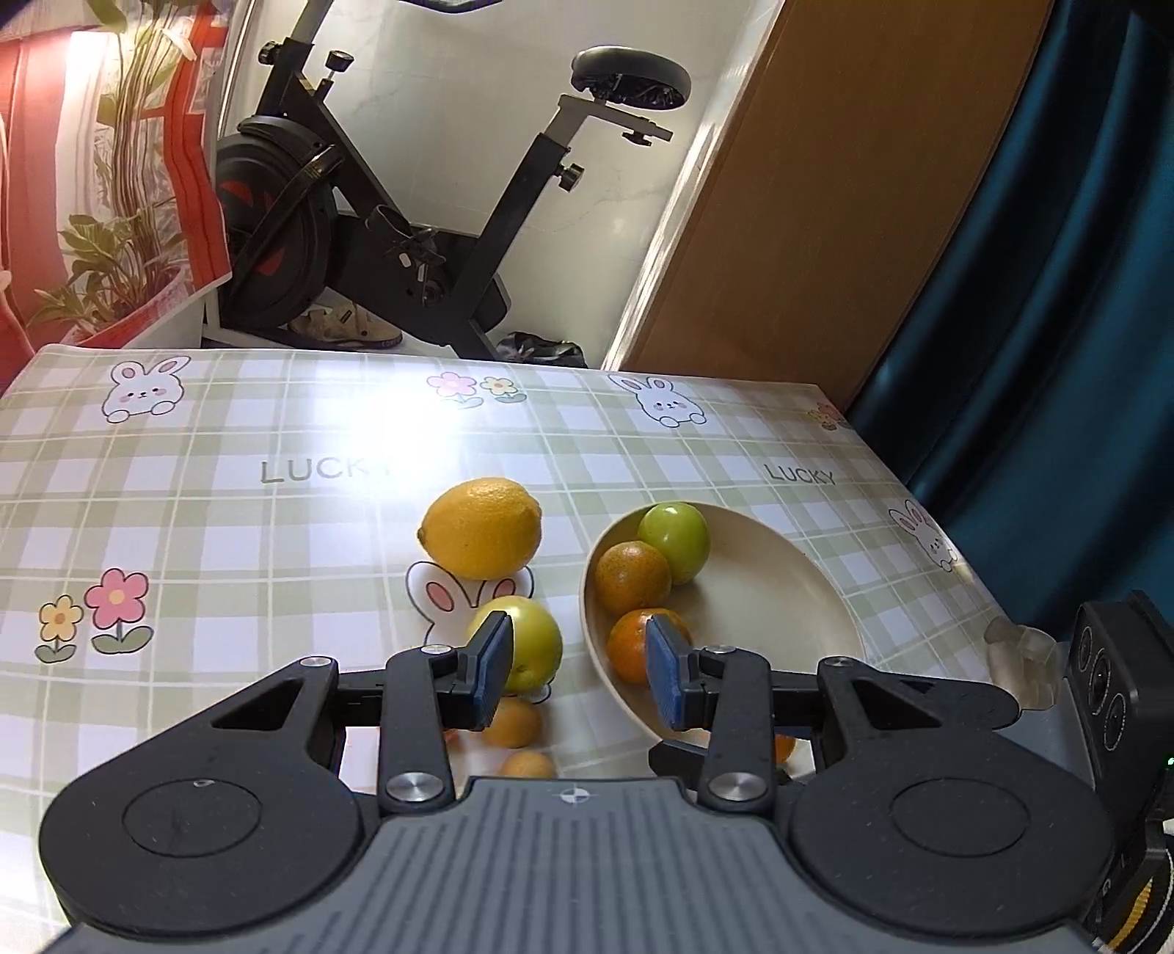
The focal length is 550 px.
Question: Is it untrue that the exercise bike at (434, 282) is not right of the green fruit at (674, 528)?
Answer: no

Question: To get the green fruit at (674, 528) sliding away from the exercise bike at (434, 282), which side of it do I hit, left or right, camera view?
Answer: left

Question: For a narrow frame that holds only half the photo, left or right, which half should go in so the part of the green checked cloth at (210, 518) is included?
Answer: left

